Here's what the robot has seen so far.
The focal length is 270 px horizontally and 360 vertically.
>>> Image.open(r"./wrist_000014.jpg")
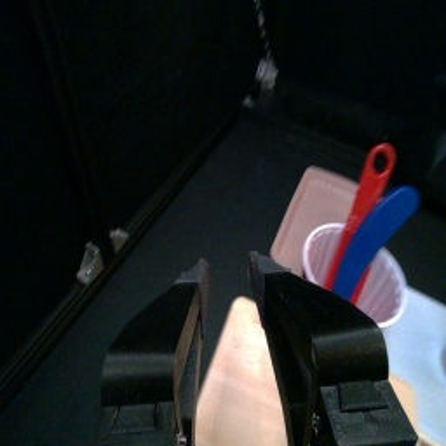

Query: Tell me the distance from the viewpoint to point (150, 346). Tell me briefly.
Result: Looks like 7.4 cm.
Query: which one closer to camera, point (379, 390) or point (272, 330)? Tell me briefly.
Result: Point (379, 390) is the nearer one.
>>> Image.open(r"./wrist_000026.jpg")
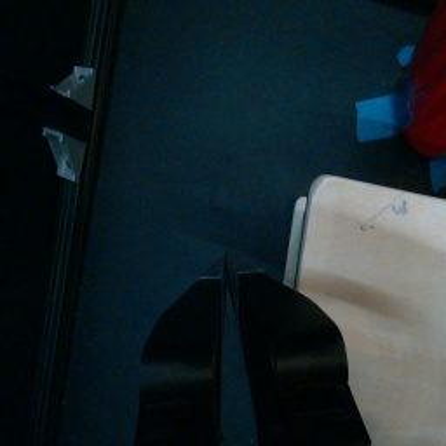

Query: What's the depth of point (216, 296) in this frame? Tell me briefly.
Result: Estimated at 10.0 cm.
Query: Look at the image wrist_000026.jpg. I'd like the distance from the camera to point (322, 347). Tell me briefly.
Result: Depth: 7.2 cm.
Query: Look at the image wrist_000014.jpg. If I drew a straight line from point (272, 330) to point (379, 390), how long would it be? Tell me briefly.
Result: Approximately 5.2 cm.
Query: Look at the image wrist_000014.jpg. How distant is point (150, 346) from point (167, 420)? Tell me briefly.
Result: Around 1.5 cm.
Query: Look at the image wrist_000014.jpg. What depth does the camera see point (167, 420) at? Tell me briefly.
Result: The camera is 6.7 cm from point (167, 420).
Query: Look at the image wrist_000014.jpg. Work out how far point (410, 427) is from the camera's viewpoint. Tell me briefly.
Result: 6.4 cm.
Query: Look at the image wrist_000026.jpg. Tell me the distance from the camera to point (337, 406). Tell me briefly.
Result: 6.8 cm, roughly.
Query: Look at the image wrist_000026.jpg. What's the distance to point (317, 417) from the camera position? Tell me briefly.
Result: Around 6.6 cm.
